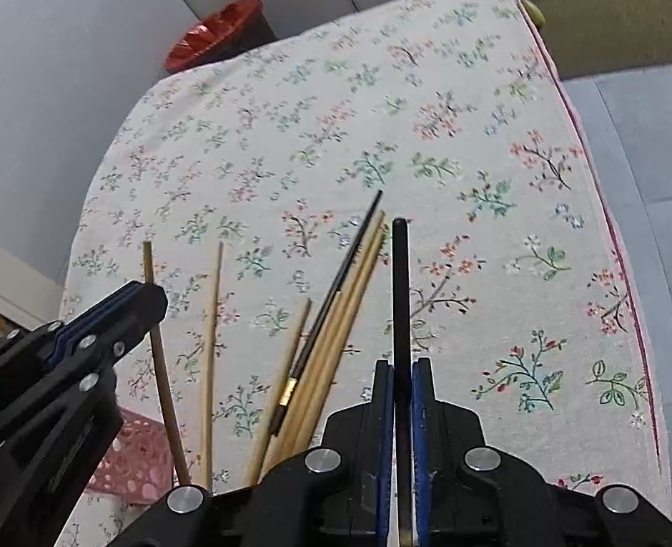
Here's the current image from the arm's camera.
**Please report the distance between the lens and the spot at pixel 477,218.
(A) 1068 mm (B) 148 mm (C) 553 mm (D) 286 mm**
(D) 286 mm

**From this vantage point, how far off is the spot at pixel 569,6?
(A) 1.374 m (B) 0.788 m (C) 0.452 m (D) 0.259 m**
(B) 0.788 m

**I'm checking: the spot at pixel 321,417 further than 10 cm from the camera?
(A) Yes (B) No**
(A) Yes

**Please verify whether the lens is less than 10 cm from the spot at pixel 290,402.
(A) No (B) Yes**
(A) No

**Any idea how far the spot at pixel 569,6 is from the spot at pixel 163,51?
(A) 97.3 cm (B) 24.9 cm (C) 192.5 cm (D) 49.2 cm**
(A) 97.3 cm

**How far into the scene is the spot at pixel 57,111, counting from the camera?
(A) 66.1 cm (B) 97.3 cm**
(A) 66.1 cm

